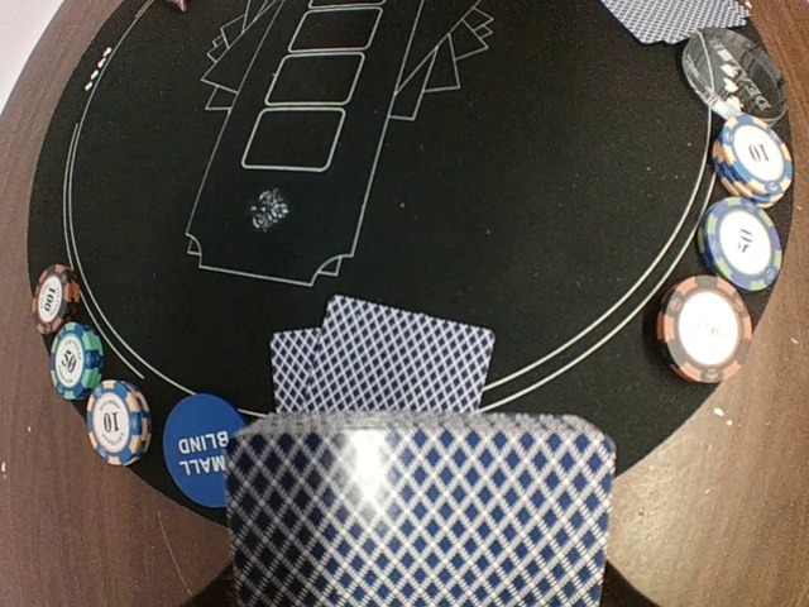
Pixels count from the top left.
quick check: the blue disc seen at <200, 426> left or right of the tool tip
A) right
B) left
B)
Along the gripper's pointing direction, would the blue disc seen at <200, 426> lie beyond a 9.5 cm advance?
A) No
B) Yes
A)
